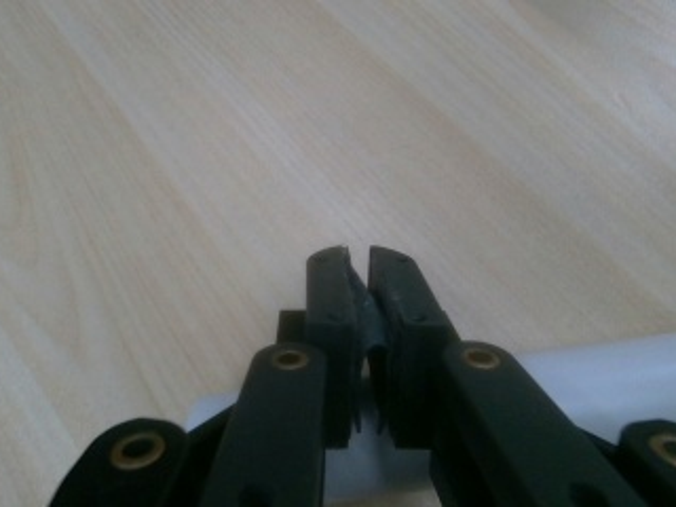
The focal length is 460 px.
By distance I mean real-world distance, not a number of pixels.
Going straight from pixel (231, 362) to pixel (370, 224) covers 5.5 centimetres.
Pixel (231, 362) appears at a camera distance of 12.0 centimetres.
In terms of distance to the camera, between pixel (535, 470) and pixel (22, 296) the larger belongs to pixel (22, 296).
Of pixel (402, 434) and pixel (370, 224), the one sitting further away is pixel (370, 224).
The Euclidean distance from pixel (22, 296) to pixel (653, 108) measures 19.9 centimetres.
The image puts pixel (87, 434) at a depth of 11.3 centimetres.
The distance between the lens and pixel (653, 108) is 14.8 centimetres.
